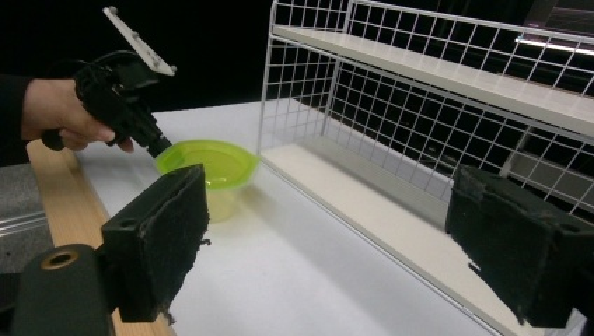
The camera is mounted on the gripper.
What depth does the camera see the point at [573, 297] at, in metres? 0.063 metres.
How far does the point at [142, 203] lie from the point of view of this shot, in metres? 0.072 metres.
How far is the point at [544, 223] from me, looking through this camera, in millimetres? 62 millimetres.
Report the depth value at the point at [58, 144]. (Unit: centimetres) 35.3 centimetres.
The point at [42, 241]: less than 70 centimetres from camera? No.
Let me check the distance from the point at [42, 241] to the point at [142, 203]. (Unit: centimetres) 136.1 centimetres.
